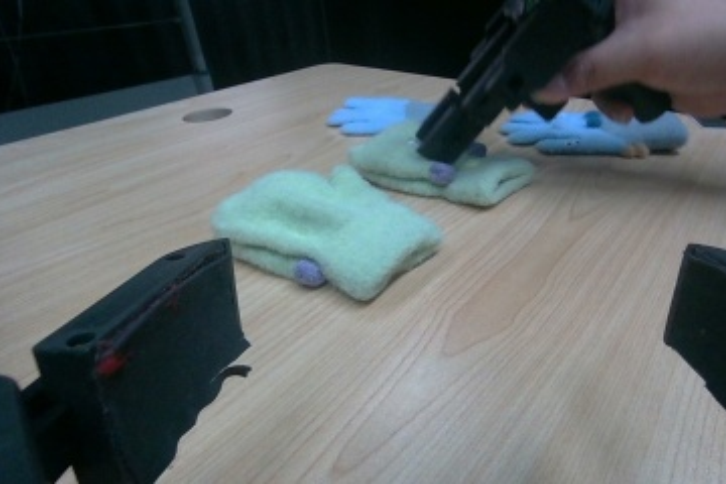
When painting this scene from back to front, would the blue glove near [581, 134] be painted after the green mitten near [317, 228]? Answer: no
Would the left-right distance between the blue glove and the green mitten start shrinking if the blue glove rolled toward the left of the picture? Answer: yes
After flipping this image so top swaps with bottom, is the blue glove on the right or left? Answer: right
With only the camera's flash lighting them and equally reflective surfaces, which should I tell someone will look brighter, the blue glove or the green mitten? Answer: the green mitten
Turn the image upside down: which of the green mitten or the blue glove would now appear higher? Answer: the green mitten
